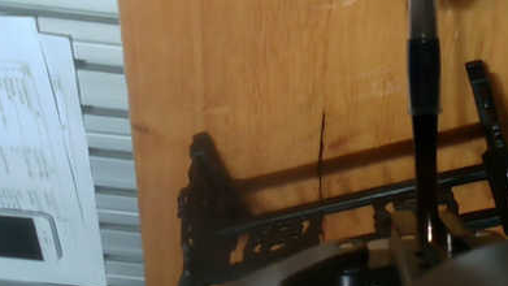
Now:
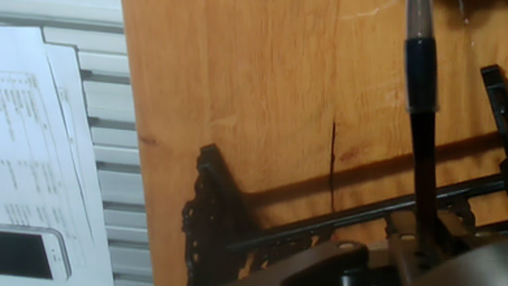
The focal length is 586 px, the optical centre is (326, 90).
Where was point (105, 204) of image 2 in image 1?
[97, 189]
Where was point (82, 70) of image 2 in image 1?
[76, 60]
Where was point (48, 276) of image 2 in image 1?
[39, 257]
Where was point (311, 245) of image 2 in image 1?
[302, 231]
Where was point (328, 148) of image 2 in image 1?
[317, 137]
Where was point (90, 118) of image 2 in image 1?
[83, 106]
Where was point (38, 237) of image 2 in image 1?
[29, 220]
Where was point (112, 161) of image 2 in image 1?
[104, 148]
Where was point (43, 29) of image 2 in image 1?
[38, 19]
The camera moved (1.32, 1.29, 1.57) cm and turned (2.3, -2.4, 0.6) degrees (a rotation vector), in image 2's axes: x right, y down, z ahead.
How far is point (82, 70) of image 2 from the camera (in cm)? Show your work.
Same point in image 1: (76, 60)
Lens distortion: small
Without the rotation = (76, 60) rotated by (-2.3, 2.4, -0.6) degrees = (105, 86)
Parallax in x = 105 - 82 = 23 px
Pixels from centre = 105 - 326 = -221 px
Depth = (focal length · move right - pixels from centre · move ahead) / parallax = (586 · 1.32 - (-221) · 1.57) / 23 = (773.52 - (-346.97)) / 23 = 1120.49 / 23 = 48.7 cm
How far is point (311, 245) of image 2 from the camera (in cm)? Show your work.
Same point in image 1: (302, 231)
Lens distortion: small
Without the rotation = (302, 231) rotated by (-2.3, 2.4, -0.6) degrees = (328, 256)
Parallax in x = 328 - 311 = 17 px
Pixels from centre = 328 - 326 = 2 px
Depth = (focal length · move right - pixels from centre · move ahead) / parallax = (586 · 1.32 - 2 · 1.57) / 17 = (773.52 - 3.14) / 17 = 770.38 / 17 = 45.3 cm
